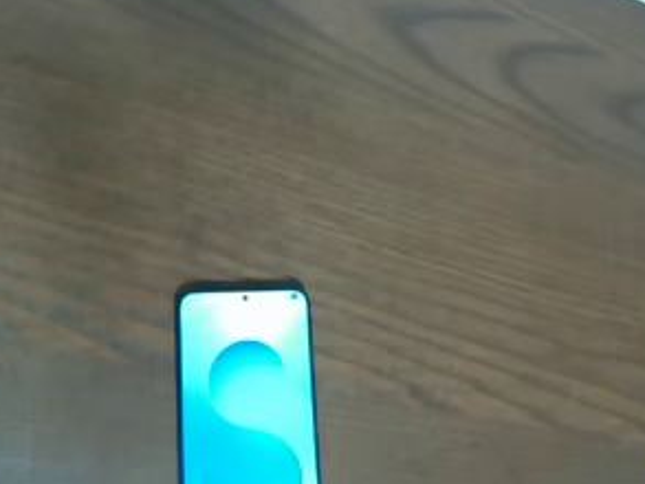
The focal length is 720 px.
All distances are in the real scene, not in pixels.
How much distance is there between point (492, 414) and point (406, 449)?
0.064 meters

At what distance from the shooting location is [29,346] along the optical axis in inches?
13.97

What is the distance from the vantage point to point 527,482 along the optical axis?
452 millimetres

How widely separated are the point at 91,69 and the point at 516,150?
285mm

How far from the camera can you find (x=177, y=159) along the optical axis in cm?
40.0

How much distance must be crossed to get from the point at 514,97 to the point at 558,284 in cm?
13.5

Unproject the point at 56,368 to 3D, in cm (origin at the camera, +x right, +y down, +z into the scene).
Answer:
(-13.2, 6.2, 35.8)

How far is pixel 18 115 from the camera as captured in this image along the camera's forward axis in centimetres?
37.1

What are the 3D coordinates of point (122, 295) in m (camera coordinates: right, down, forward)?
(-0.105, 0.028, 0.376)

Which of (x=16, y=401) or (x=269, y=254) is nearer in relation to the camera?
(x=16, y=401)

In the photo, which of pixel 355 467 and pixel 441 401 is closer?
pixel 355 467

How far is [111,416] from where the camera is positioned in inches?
14.33

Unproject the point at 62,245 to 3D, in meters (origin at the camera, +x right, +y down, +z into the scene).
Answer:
(-0.134, 0.001, 0.368)

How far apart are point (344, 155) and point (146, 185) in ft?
0.405

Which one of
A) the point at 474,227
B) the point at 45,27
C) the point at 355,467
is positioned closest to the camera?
the point at 45,27

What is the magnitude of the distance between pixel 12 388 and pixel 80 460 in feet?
0.159

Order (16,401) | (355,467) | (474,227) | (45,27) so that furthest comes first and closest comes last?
(474,227), (355,467), (45,27), (16,401)

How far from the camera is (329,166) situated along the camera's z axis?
436 mm

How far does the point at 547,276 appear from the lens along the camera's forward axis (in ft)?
1.597

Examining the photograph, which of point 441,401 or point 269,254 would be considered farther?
point 441,401

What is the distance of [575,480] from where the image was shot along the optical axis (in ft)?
1.532

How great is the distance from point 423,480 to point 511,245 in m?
0.162

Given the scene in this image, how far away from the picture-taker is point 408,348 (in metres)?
0.436
